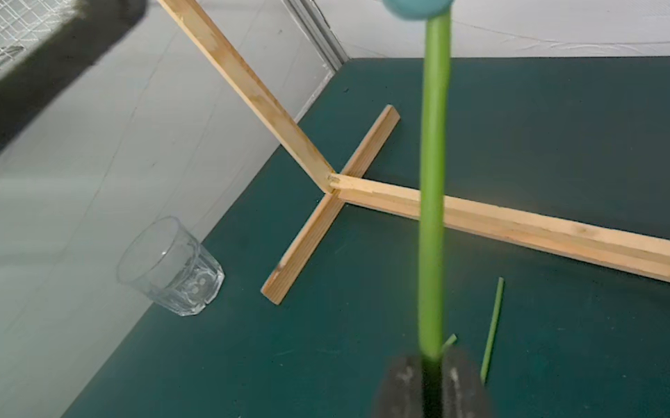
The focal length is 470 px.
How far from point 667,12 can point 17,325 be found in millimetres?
832

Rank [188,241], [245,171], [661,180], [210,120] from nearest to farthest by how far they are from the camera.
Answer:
1. [661,180]
2. [188,241]
3. [210,120]
4. [245,171]

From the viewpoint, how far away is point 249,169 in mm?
809

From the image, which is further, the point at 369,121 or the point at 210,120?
the point at 210,120

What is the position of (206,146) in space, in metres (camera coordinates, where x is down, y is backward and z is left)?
(-0.095, -0.756, 0.189)

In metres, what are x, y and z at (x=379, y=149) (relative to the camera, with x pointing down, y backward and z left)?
(-0.078, -0.639, -0.064)

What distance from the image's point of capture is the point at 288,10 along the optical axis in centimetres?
80.2

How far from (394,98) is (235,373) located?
0.396 metres

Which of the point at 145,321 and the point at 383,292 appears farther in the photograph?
the point at 145,321

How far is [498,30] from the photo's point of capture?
2.003 ft

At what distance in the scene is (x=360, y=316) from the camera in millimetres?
490

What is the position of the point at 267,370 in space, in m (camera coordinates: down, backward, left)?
(0.144, -0.517, 0.060)

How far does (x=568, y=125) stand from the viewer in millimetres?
485

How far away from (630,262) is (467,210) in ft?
0.490

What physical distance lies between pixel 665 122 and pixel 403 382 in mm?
469

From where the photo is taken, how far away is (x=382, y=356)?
450mm

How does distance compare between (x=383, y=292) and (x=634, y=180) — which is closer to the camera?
(x=634, y=180)

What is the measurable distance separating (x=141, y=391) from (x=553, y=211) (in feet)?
1.584

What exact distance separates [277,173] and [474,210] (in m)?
0.372

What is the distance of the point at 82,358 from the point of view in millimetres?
718

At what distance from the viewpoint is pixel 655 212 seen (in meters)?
0.374

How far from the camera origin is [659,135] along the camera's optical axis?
1.358 feet

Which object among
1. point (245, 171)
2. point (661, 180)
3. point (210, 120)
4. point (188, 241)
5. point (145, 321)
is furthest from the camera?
point (245, 171)
